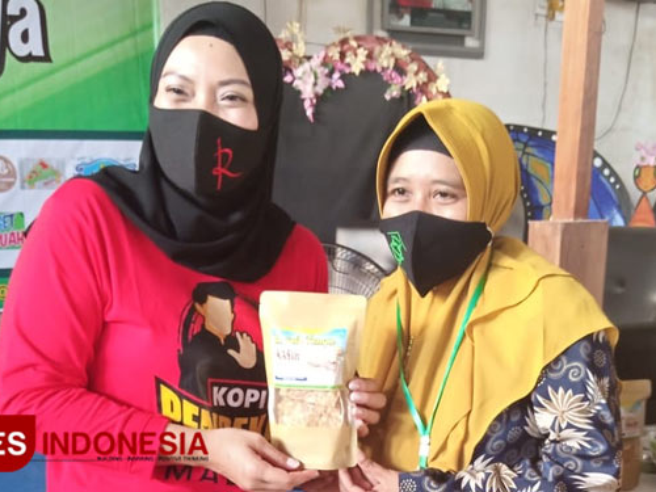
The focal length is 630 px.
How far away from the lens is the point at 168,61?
104 cm

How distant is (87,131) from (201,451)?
295cm

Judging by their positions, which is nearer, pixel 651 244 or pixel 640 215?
pixel 651 244

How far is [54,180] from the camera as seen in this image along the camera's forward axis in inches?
138

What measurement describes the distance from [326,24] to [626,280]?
2174mm

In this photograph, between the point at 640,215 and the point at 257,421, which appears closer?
the point at 257,421

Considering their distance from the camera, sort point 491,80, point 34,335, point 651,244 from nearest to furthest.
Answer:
point 34,335 < point 651,244 < point 491,80

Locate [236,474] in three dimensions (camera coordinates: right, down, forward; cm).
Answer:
(-13, 33, 91)

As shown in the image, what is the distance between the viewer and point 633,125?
417cm

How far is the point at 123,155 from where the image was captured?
3556mm

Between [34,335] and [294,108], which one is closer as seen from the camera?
[34,335]

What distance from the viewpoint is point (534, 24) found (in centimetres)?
389

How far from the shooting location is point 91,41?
3.43 meters

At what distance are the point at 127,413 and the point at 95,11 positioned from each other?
10.0 feet

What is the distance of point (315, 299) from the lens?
3.01ft

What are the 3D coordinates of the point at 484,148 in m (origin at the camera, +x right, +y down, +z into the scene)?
(0.27, -0.17, 1.08)

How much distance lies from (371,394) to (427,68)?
2548 mm

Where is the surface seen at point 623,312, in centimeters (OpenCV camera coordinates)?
(151, 34, 316)

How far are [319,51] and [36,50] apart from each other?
1527mm

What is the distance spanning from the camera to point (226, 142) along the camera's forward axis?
3.39ft

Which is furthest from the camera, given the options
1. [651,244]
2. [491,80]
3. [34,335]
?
[491,80]

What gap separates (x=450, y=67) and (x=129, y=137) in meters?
1.95

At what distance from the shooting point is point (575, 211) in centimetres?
194
